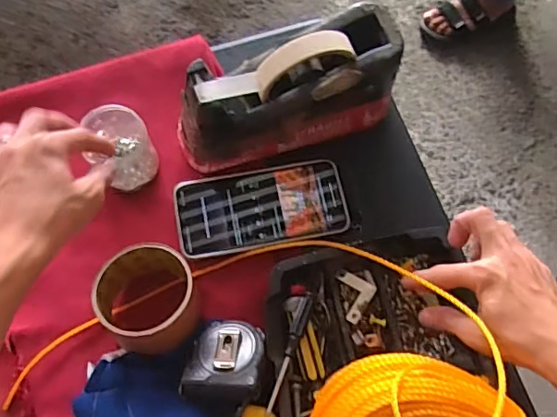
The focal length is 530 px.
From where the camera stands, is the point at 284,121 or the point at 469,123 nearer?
the point at 284,121

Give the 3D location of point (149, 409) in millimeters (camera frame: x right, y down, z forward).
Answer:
(-102, 158, 413)

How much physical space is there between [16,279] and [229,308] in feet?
0.664

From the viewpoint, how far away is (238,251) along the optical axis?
49.2 cm

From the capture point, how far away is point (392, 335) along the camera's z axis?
0.455 meters

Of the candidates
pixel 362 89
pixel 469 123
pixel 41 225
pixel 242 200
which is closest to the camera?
pixel 41 225

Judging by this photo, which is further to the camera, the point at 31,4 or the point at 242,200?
the point at 31,4

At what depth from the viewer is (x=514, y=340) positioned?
0.374 meters

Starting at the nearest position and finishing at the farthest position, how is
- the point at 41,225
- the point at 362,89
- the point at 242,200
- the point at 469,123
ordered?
the point at 41,225, the point at 362,89, the point at 242,200, the point at 469,123

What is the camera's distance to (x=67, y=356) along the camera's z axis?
47.1 cm

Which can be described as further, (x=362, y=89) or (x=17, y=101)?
(x=17, y=101)

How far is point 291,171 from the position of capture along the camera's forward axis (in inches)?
20.48

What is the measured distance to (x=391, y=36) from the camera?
0.457 m

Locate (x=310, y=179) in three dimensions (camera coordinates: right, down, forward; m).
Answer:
(0.031, -0.028, 0.517)

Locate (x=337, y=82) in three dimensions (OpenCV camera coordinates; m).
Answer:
(0.050, -0.107, 0.452)

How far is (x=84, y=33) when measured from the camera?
4.856 feet

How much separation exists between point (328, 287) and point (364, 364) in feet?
0.341

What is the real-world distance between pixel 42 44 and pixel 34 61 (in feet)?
0.178

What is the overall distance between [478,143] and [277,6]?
680 mm

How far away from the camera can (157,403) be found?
41.8 centimetres

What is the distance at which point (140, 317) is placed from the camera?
48.4 centimetres

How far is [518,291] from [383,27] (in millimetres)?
240

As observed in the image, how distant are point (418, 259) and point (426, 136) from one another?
968mm
